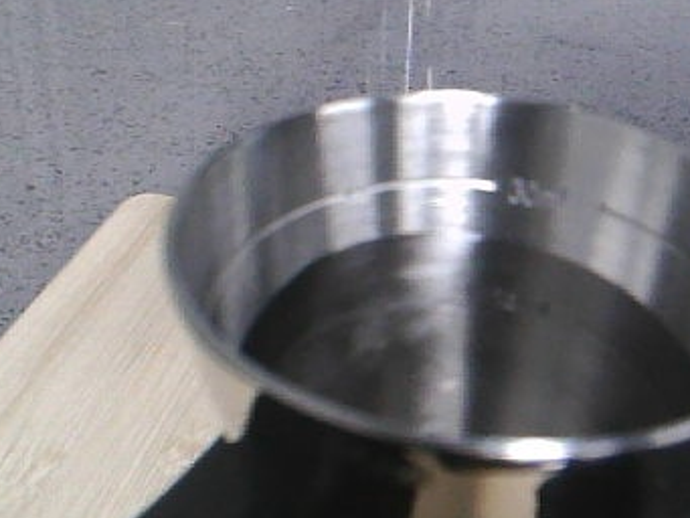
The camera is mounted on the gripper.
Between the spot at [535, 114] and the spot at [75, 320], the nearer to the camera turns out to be the spot at [535, 114].
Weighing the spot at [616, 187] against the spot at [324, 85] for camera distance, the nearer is the spot at [616, 187].
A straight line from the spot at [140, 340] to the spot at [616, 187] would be 20.9 cm long.
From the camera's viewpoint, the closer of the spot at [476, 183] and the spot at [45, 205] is the spot at [476, 183].
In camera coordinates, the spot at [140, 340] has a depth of 28.0 cm.
